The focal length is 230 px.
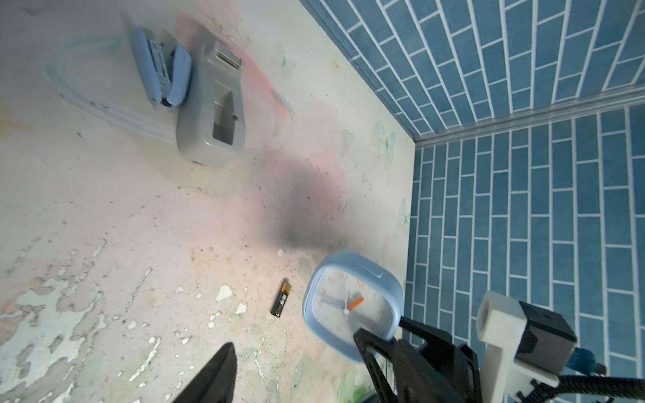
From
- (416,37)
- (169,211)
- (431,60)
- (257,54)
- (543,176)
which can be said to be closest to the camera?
(169,211)

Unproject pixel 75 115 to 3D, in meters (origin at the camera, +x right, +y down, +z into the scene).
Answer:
(-0.209, -0.083, 0.197)

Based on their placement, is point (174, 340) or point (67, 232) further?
point (174, 340)

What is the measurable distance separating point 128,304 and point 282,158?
256mm

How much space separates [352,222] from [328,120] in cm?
21.0

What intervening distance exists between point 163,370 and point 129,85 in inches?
11.06

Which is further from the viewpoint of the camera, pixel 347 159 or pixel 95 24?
pixel 347 159

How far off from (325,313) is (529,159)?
0.74 metres

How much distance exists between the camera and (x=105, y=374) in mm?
211

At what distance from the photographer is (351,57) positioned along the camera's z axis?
0.51 metres

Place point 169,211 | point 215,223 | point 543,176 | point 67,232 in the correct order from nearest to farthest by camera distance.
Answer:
point 67,232 < point 169,211 < point 215,223 < point 543,176

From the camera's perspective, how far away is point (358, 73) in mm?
529

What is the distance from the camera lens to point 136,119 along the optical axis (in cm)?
22.7

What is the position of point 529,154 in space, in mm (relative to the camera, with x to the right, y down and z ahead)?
(596, -161, 624)

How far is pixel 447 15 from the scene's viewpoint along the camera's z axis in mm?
413

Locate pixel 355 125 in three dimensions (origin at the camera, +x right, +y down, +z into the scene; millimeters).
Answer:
(93, -194, 518)

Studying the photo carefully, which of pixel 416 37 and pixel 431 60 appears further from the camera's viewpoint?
pixel 431 60

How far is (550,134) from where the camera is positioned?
60.2 cm

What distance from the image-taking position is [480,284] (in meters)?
0.65

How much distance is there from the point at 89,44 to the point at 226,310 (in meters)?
0.29

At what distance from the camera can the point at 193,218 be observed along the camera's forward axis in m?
0.27

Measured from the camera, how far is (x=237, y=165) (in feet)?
1.01

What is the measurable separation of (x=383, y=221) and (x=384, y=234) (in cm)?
3.4
